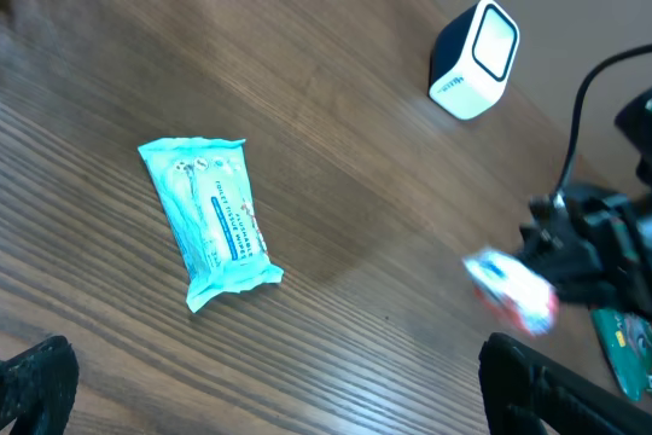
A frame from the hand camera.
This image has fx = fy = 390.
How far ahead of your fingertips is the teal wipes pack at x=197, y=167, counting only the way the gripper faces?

About 20.1 centimetres, forward only.

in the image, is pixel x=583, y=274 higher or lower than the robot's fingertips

Pixel x=583, y=274 is higher in the image.

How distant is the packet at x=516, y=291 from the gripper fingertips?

Around 23.2 centimetres, I'd say.

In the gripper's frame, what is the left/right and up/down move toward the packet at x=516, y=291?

It's 16.0 centimetres right and 8.8 centimetres down in the gripper's frame.

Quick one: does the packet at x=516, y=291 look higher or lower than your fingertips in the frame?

The packet at x=516, y=291 is higher in the frame.

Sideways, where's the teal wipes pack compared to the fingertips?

Something like 5.9 centimetres left.

